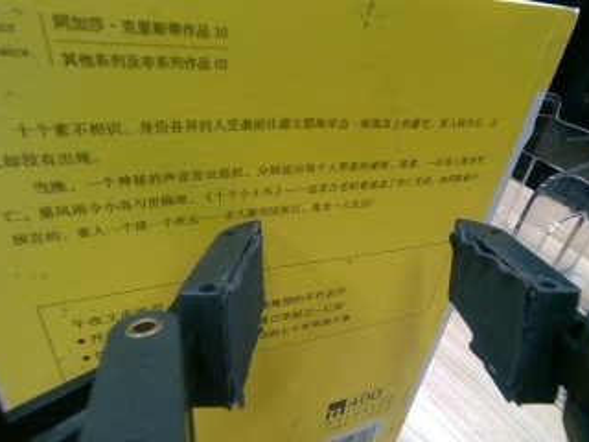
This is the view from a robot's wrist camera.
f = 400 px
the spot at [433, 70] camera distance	8.7 centimeters.
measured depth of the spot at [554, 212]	27.5 centimeters.
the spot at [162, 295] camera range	9.5 centimeters.
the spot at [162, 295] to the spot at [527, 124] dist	10.8 centimeters.
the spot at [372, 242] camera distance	12.7 centimeters.
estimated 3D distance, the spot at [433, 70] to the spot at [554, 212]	24.7 centimeters.
